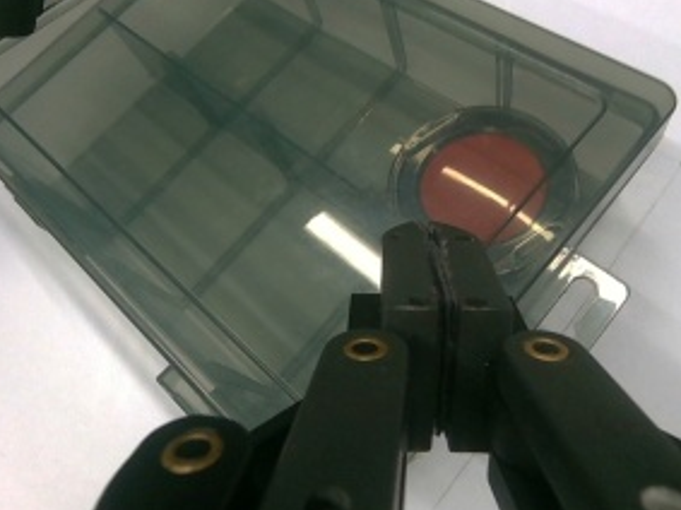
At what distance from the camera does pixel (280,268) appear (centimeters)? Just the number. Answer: 18.8
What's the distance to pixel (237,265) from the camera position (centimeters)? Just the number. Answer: 19.3
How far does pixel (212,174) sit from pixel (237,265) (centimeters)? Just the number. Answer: 4.3
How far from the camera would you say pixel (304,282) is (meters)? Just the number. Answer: 0.183
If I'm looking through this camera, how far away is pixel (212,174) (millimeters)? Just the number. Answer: 212
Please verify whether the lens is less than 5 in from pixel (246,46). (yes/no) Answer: No.
